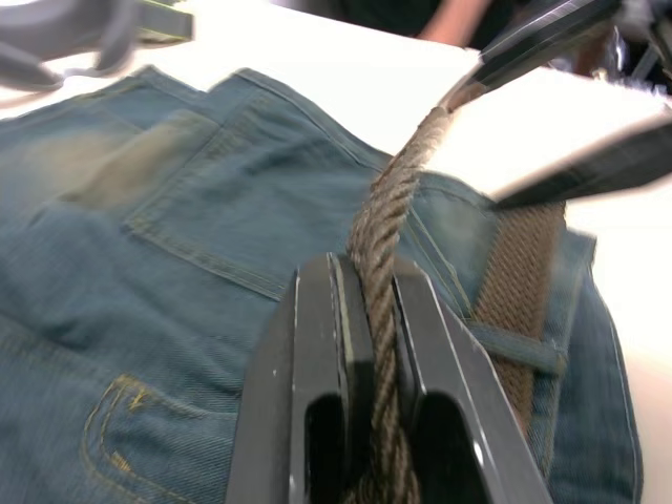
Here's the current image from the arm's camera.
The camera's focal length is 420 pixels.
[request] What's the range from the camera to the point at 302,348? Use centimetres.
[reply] 6 cm.
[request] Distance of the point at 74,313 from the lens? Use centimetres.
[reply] 22 cm.
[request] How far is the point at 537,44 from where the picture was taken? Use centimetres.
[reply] 14 cm.
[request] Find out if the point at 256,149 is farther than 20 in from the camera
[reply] No.
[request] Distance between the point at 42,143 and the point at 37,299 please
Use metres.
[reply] 0.17 m.
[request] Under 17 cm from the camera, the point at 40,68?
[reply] No.
